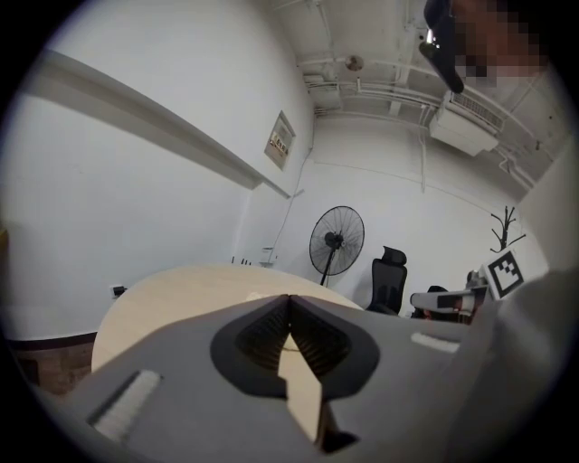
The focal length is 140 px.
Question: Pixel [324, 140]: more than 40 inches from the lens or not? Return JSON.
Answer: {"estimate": true}

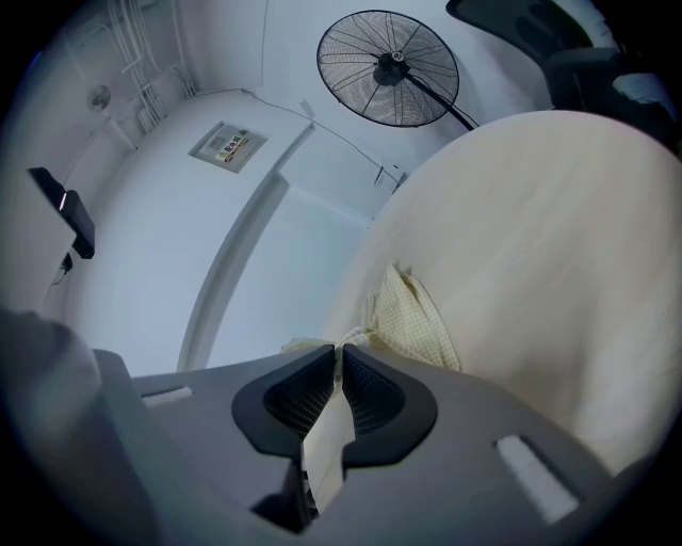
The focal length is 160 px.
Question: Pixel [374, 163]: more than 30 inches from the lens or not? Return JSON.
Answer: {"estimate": true}

